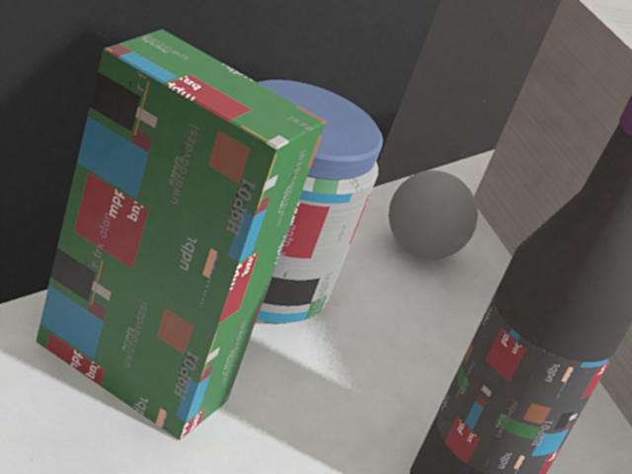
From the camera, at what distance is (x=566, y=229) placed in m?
0.503

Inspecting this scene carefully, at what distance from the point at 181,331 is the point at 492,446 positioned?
152 millimetres

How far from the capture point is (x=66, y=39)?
1.016 m

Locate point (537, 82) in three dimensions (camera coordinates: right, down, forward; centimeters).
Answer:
(15.0, -10.4, 79.8)

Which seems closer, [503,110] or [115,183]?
[115,183]

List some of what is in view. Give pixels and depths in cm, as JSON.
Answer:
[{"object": "box", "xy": [173, 227], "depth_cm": 52.1}]

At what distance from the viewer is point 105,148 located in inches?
20.68

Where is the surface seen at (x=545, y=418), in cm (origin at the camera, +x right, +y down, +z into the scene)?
(10.3, 8.2, 53.2)

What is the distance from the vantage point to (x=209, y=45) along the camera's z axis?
1.161 meters

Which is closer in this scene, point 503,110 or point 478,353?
point 478,353

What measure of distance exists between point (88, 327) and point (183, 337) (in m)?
0.057

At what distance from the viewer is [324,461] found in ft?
1.921

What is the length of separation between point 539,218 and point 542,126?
0.202 feet

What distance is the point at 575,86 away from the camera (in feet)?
2.494

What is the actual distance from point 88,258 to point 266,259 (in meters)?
0.085

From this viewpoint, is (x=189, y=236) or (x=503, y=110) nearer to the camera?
(x=189, y=236)

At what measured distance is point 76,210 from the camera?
547 millimetres

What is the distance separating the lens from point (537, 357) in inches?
20.31
